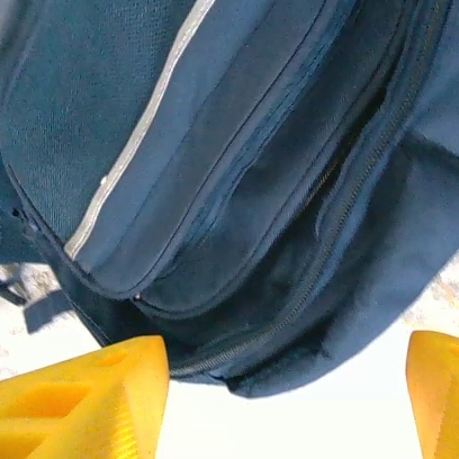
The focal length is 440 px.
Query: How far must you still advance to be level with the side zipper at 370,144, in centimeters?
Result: 8.6 centimeters
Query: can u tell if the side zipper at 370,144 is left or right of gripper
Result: right
